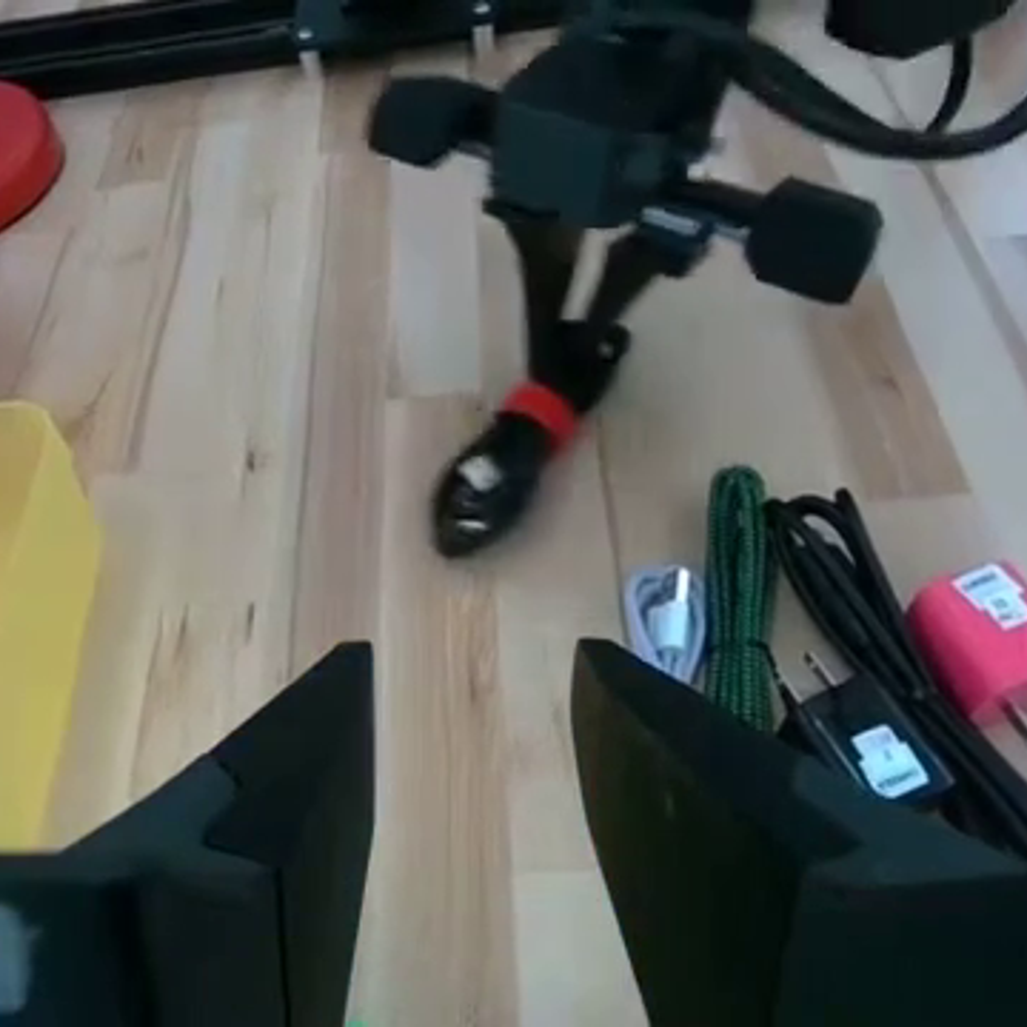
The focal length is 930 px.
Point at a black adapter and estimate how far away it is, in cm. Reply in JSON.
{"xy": [851, 726], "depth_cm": 27.0}
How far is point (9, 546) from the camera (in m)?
0.39
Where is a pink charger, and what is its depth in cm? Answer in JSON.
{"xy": [1002, 651], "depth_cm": 27.3}
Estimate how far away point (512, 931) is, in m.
0.28
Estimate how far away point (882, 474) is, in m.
0.35
